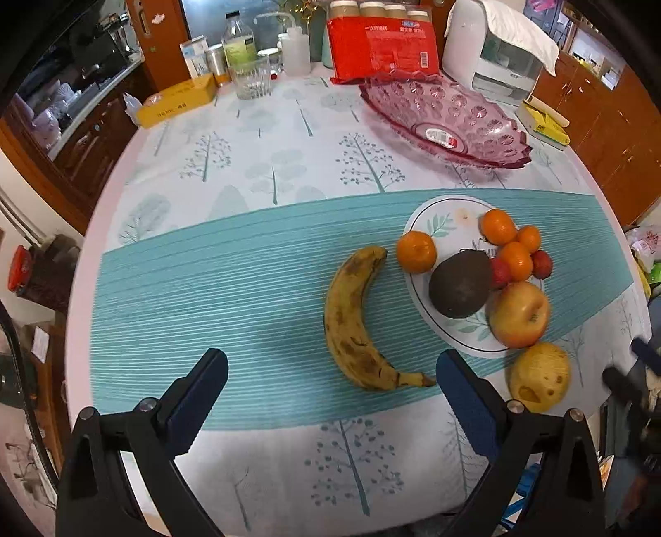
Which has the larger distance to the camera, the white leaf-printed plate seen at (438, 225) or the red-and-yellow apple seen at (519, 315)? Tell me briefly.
The farther one is the white leaf-printed plate.

